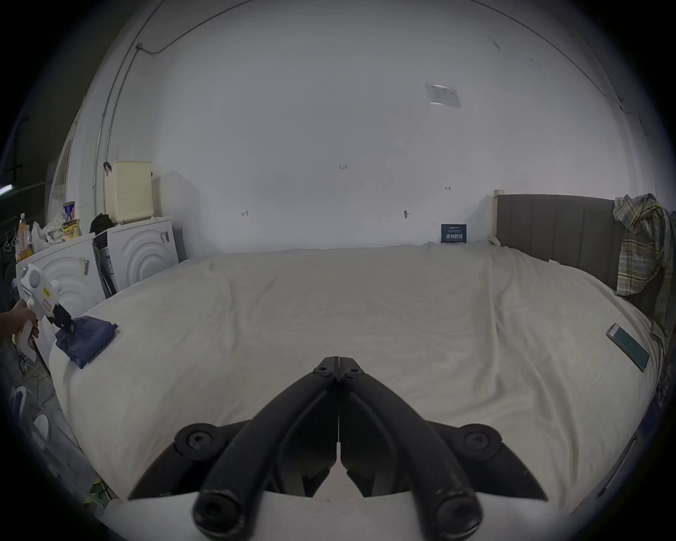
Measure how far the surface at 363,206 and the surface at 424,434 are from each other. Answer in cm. 113.1 cm
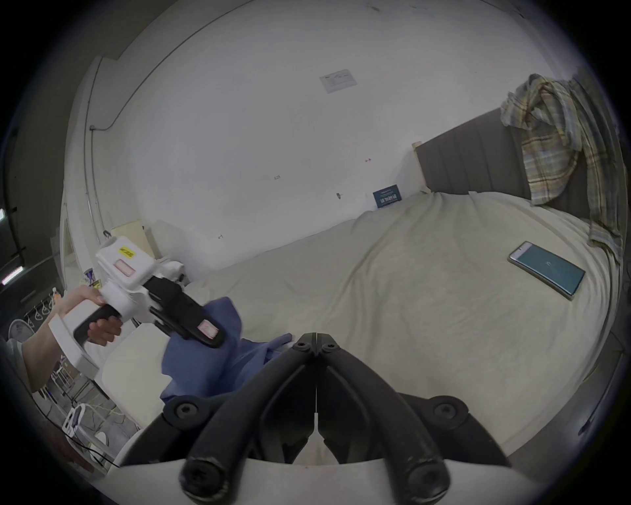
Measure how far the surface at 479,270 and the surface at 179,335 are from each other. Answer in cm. 47.1 cm
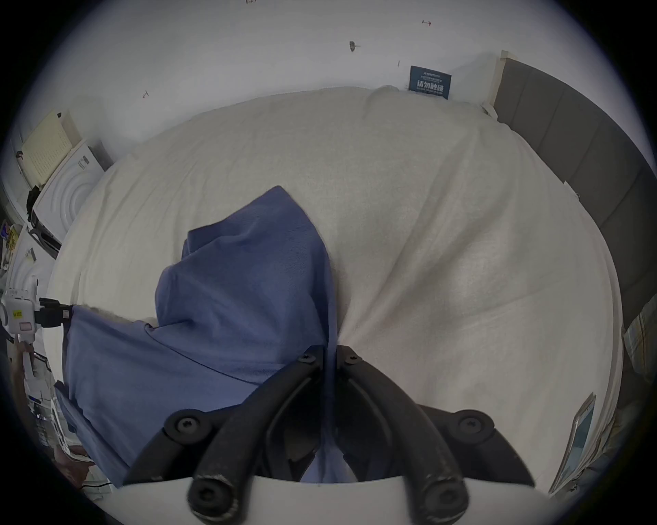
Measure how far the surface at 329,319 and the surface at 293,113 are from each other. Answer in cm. 44.8 cm
